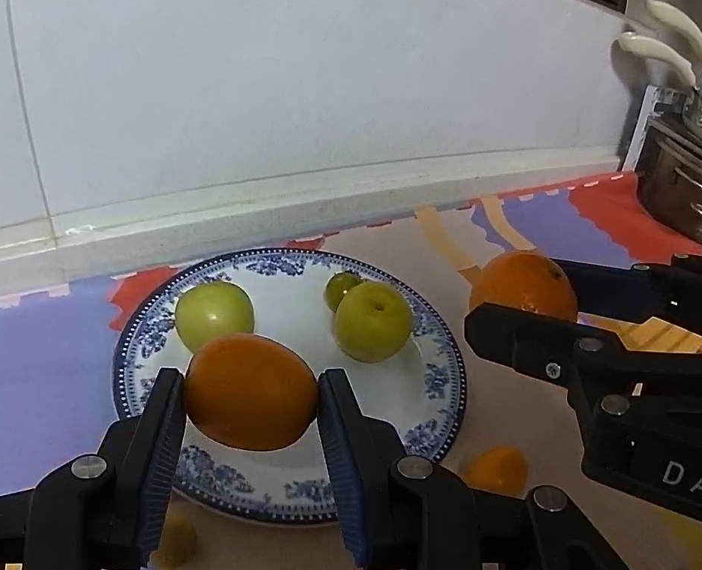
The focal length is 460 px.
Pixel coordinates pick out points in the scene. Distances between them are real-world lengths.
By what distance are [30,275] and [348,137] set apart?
27.6cm

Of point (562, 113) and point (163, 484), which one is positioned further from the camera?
point (562, 113)

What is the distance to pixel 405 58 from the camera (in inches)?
13.59

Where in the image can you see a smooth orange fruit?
(253,393)

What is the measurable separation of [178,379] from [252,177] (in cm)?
26.4

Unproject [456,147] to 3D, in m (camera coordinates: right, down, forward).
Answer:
(0.108, -0.133, 0.435)

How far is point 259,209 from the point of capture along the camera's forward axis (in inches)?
13.89

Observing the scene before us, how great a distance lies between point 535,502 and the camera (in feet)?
0.244

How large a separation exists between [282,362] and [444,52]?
34.3 cm

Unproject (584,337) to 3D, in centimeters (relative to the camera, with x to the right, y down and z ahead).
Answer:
(6.4, 1.4, 11.4)

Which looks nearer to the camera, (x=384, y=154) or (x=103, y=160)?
(x=103, y=160)

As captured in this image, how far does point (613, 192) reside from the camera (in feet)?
1.838

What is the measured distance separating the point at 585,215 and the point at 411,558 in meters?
0.535

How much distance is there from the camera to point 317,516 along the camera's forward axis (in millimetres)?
203

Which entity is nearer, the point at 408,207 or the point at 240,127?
the point at 240,127

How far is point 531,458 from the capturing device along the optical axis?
257mm

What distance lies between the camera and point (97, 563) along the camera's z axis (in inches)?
2.26

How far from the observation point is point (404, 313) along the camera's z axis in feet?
0.922
